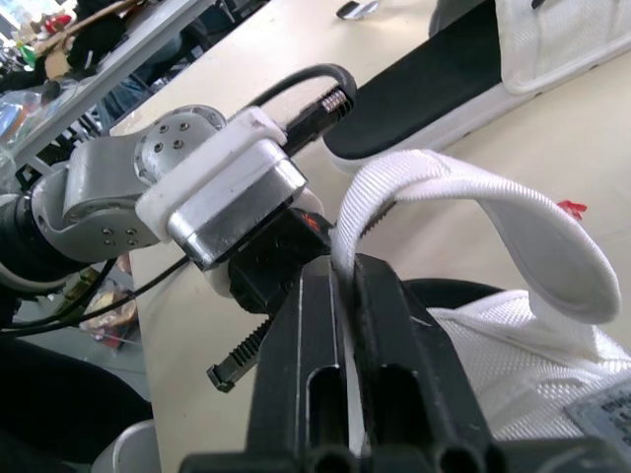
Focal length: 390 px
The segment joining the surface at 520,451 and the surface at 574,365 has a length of 7.8 cm.
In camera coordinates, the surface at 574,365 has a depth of 11.2 cm.
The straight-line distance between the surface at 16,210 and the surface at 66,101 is 102.8 cm.
